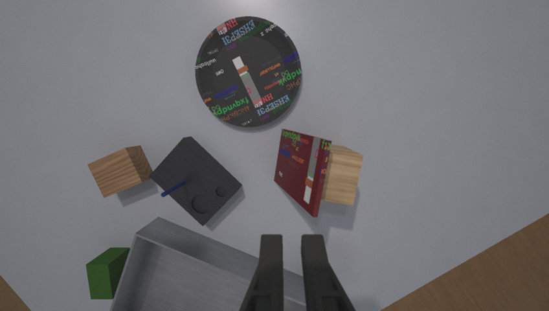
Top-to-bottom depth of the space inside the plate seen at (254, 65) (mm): 9
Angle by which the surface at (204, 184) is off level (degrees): 0
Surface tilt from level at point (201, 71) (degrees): 29
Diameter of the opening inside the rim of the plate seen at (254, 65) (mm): 135
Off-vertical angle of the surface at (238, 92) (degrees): 90
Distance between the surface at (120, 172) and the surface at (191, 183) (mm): 99
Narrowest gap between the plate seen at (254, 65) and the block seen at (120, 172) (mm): 121
